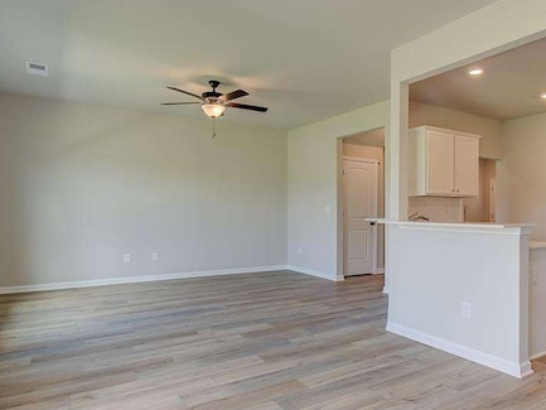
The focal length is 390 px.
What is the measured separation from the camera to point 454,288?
3.11 metres

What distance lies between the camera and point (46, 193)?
5909mm

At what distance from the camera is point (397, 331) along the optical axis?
3593 mm

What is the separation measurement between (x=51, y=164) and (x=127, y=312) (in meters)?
2.69

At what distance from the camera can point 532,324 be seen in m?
2.87

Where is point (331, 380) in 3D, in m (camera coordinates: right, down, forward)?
(0.40, 1.20, 2.65)

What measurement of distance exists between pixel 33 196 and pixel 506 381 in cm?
605

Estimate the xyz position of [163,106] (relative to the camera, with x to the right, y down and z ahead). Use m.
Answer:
(-1.63, -1.48, 6.18)

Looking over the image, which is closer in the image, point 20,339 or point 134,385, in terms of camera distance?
point 134,385

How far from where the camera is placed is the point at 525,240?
8.74ft

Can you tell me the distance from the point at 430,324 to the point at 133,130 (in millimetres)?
5195

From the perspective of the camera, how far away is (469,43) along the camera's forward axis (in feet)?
9.81

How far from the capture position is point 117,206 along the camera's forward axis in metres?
6.33

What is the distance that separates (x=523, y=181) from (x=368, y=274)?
306 cm

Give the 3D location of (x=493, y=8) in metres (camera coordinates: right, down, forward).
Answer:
(1.65, -1.47, 2.81)

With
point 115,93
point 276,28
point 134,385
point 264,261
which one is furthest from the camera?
point 264,261

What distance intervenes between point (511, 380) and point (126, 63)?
4541mm

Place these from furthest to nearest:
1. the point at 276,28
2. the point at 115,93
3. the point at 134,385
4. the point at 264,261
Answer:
1. the point at 264,261
2. the point at 115,93
3. the point at 276,28
4. the point at 134,385

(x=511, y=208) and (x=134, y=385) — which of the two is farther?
(x=511, y=208)

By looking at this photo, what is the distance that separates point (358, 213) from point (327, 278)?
4.48 feet

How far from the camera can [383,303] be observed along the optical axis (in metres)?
4.80

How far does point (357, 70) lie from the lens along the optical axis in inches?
169
